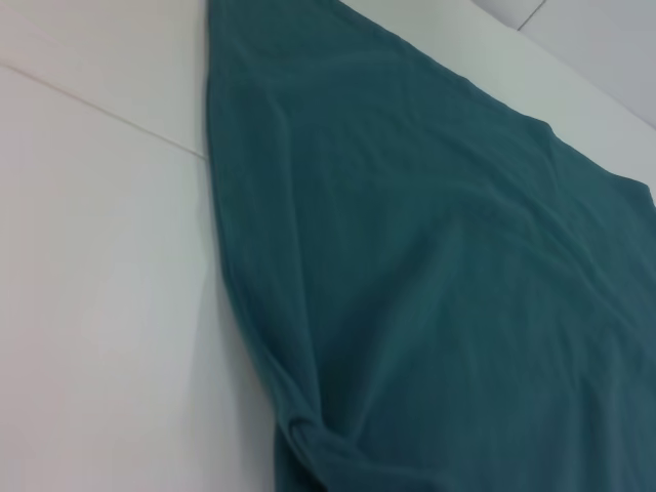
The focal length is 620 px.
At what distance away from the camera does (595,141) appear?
74.2cm

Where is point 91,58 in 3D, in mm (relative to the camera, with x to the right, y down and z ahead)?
(-112, -94, 309)

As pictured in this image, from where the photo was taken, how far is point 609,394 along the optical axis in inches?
14.88

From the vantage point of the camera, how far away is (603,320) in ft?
1.44

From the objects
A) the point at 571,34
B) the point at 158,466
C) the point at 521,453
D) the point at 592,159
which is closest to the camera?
the point at 158,466

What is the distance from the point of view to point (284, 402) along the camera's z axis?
22.5 cm

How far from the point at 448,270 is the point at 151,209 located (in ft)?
0.59

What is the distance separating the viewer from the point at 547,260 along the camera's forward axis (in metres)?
0.45

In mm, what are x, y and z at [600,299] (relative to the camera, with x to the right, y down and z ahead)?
(201, 36, 454)

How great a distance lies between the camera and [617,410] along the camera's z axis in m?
0.37

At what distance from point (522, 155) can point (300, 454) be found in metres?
0.42

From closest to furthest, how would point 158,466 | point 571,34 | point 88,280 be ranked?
point 158,466
point 88,280
point 571,34

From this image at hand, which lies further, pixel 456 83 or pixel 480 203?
pixel 456 83

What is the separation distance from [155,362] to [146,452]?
0.03m

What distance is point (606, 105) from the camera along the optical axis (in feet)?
2.97

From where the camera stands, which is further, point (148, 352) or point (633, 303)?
point (633, 303)

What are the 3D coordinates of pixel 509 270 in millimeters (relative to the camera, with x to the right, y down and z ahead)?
(123, 13, 410)

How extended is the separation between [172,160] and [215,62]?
0.10 meters

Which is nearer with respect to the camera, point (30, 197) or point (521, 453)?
point (30, 197)

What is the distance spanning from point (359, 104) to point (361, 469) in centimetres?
27.9

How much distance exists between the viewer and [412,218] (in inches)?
14.99

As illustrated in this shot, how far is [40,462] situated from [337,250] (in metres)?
0.17

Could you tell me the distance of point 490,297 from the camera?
1.223 feet
